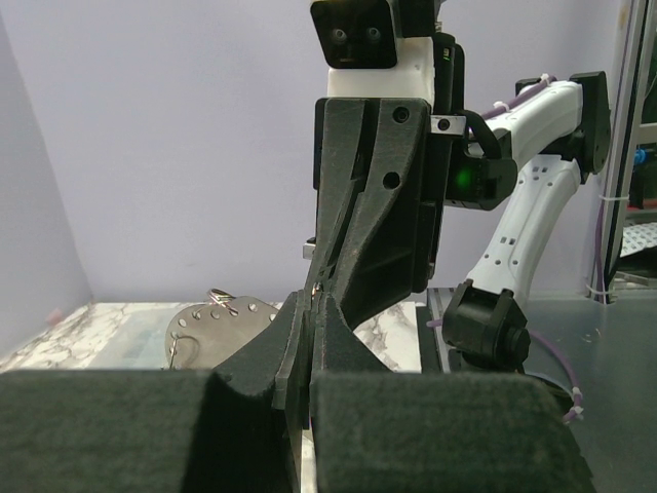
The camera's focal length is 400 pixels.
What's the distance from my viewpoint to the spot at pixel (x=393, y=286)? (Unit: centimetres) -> 20.7 cm
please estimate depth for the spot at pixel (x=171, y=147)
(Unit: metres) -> 0.762 m
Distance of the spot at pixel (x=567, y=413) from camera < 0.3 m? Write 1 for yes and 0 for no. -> 0
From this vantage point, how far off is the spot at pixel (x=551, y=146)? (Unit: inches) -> 18.3 in
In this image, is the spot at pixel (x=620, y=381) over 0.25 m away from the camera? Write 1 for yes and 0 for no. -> 1
